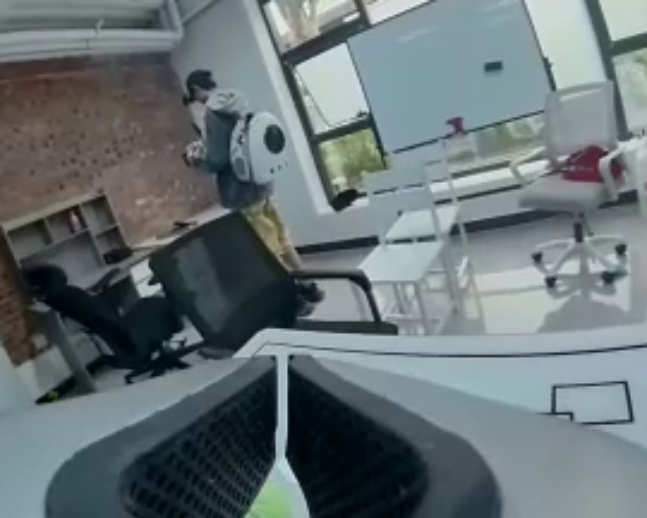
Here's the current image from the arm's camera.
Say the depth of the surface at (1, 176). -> 1.98 metres.
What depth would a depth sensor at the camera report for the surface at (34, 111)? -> 2.15 metres.
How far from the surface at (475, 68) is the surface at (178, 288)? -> 2.11 metres.
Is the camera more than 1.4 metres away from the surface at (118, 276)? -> Yes.
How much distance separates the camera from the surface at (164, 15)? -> 2.85 metres.
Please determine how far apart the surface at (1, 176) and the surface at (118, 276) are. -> 1.17 metres.
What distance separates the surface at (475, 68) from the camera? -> 2.01 metres.
